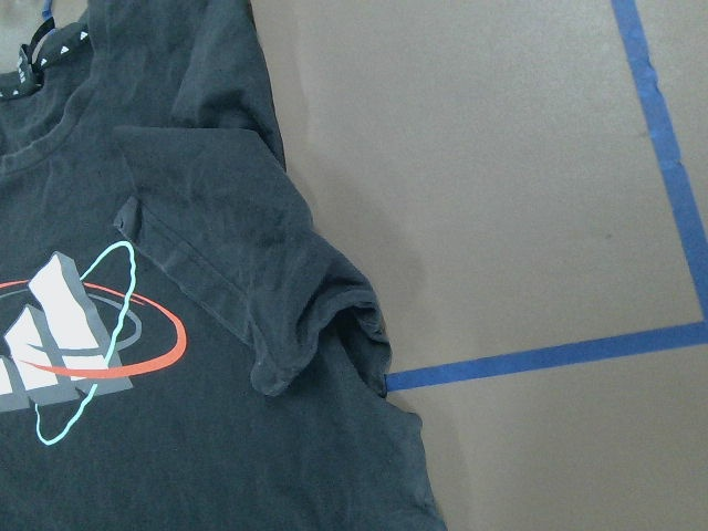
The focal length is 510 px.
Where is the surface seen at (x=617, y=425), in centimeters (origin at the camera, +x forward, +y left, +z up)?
(23.9, -12.3, -7.6)

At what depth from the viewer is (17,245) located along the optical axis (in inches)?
16.19

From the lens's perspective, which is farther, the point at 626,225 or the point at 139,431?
the point at 139,431

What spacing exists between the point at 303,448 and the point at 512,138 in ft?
0.681

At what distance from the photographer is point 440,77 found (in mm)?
290

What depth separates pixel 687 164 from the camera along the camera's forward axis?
0.783ft

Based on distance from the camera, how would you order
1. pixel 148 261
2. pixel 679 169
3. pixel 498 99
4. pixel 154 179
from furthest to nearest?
pixel 148 261, pixel 154 179, pixel 498 99, pixel 679 169

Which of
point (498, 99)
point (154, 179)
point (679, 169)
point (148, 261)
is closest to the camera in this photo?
point (679, 169)

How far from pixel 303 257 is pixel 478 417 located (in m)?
0.124

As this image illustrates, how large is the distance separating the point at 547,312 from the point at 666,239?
0.064 metres

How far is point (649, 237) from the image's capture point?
24.2cm

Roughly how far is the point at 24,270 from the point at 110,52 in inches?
7.23

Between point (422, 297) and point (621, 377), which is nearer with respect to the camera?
point (621, 377)

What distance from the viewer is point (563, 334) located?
252 millimetres

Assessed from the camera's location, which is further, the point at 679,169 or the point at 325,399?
the point at 325,399

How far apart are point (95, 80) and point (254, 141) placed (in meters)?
0.178

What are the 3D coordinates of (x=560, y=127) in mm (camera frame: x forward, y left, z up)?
(262, -105, 70)

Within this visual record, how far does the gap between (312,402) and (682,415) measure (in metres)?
0.184

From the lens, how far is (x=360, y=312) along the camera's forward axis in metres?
0.277

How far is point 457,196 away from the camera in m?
0.279

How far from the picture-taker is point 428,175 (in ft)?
0.941

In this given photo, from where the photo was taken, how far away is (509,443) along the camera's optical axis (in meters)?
0.256

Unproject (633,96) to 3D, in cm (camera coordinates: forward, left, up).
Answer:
(25.1, -13.6, 8.2)
